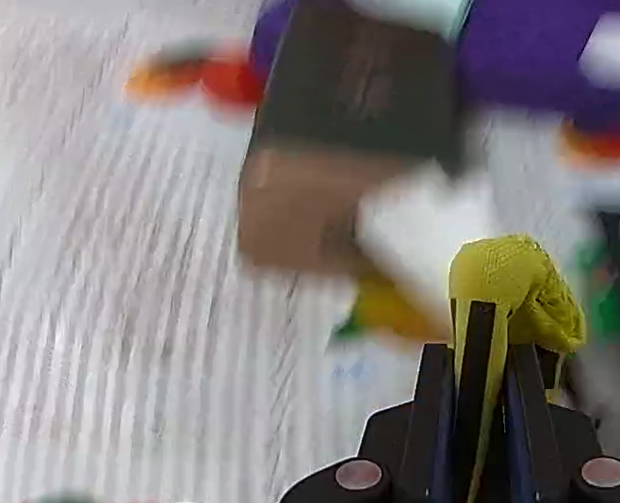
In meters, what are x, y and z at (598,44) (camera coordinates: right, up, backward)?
(0.194, 0.144, -0.345)

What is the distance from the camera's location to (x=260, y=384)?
8.23 inches

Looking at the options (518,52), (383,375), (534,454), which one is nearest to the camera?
(534,454)

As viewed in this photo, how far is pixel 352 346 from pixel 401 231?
0.057 m

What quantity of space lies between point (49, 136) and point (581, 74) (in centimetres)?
29.0

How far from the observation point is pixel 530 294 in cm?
11.1

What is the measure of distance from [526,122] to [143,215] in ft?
0.715

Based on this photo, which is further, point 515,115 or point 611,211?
point 515,115

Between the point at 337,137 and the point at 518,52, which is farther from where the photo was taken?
the point at 518,52

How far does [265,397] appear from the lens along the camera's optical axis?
206 mm

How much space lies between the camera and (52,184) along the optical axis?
250mm

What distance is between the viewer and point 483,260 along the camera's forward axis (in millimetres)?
109

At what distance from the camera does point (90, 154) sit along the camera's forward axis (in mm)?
263

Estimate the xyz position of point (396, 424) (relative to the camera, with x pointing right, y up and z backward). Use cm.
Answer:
(1.3, -2.9, -9.2)

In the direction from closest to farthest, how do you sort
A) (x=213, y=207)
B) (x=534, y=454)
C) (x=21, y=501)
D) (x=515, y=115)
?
1. (x=534, y=454)
2. (x=21, y=501)
3. (x=213, y=207)
4. (x=515, y=115)

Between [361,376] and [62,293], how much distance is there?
123mm

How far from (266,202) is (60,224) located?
0.103 metres

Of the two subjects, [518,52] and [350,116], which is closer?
[350,116]

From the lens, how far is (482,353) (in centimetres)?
9.9

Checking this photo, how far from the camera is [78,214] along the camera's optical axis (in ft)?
0.795

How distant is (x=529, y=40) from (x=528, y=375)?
0.341 metres

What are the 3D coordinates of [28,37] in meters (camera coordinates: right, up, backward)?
(-0.181, 0.122, -0.309)

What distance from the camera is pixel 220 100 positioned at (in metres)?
0.294
